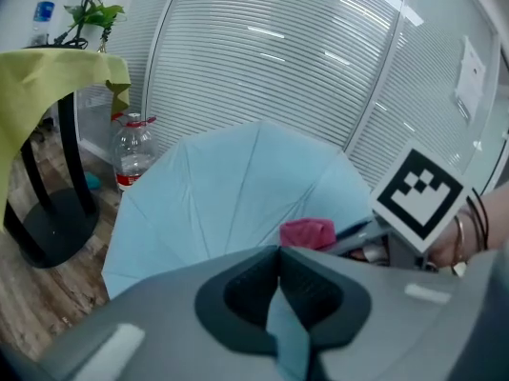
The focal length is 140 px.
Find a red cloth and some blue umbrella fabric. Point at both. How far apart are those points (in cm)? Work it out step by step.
Red cloth: pixel (314, 233), depth ≈ 17.7 cm
Blue umbrella fabric: pixel (220, 194), depth ≈ 24.7 cm
Offset in the image plane ≈ 15.3 cm
Depth offset = 24.7 - 17.7 = 7.0 cm
Distance = √(offset in the image plane² + depth offset²) = √(15.3² + 7.0²) = 16.8 cm
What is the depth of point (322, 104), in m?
0.600
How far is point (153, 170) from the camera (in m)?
0.311
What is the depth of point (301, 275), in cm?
7.7
